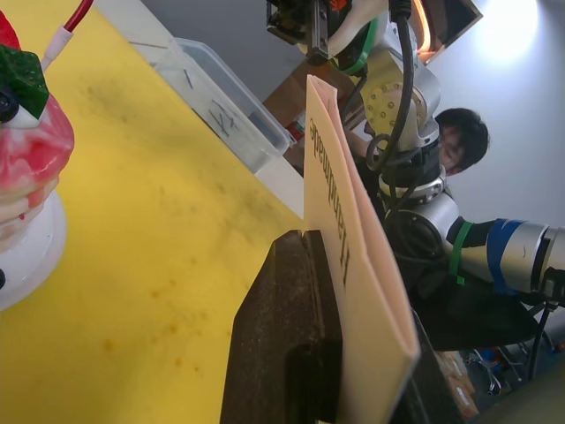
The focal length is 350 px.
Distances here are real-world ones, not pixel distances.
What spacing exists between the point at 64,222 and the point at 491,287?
0.361 meters

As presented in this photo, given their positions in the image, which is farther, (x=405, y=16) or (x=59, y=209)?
(x=405, y=16)

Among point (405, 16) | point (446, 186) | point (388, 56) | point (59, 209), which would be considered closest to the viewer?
point (59, 209)

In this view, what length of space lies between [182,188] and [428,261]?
256 millimetres

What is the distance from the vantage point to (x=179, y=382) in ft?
0.618

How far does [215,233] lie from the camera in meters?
0.309

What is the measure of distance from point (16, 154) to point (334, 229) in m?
0.125

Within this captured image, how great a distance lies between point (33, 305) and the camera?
161 millimetres

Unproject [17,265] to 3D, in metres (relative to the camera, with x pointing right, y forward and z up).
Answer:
(-0.121, 0.156, -0.023)

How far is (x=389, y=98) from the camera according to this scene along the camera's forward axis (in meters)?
0.315

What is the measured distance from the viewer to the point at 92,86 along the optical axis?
0.311 m

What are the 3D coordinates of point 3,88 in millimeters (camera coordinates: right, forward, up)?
(-95, 116, 43)

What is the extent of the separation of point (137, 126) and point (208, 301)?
0.184 m

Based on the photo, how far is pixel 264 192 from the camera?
1.484ft

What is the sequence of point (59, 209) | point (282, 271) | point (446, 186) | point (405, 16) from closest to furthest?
point (282, 271) < point (59, 209) < point (405, 16) < point (446, 186)

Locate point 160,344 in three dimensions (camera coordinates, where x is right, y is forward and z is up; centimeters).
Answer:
(-7.0, 19.5, -7.3)

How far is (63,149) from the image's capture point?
0.146m

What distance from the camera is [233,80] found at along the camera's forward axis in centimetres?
53.4

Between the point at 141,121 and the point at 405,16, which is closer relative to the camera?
the point at 405,16

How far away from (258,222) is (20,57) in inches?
10.90

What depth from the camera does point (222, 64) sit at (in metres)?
0.524

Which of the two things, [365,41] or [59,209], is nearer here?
[59,209]

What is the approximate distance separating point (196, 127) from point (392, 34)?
0.802 ft
